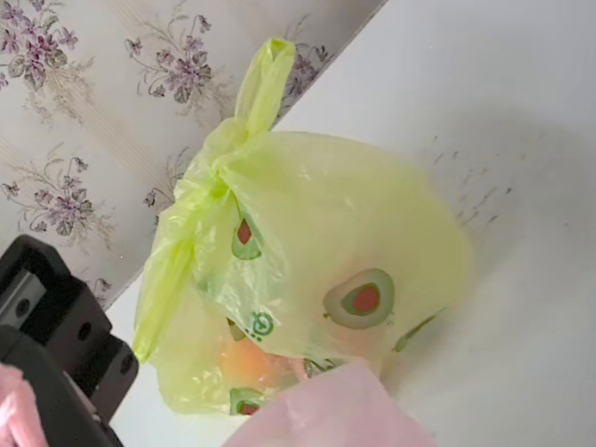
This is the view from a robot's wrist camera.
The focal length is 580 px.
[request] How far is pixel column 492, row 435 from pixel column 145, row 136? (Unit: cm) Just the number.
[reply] 48.8
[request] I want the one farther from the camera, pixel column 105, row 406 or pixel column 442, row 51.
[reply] pixel column 442, row 51
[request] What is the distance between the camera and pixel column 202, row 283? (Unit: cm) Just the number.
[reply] 45.7
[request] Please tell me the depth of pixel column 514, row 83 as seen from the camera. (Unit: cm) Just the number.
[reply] 64.1
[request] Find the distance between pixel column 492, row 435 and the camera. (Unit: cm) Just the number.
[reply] 48.5
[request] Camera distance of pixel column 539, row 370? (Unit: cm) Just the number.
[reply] 49.5
